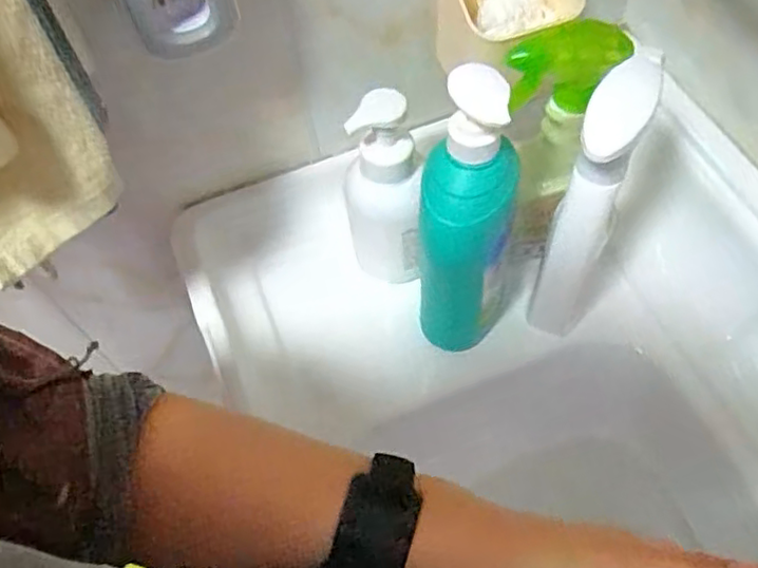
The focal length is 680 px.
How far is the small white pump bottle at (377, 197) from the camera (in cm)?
58.5
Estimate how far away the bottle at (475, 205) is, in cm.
51.0
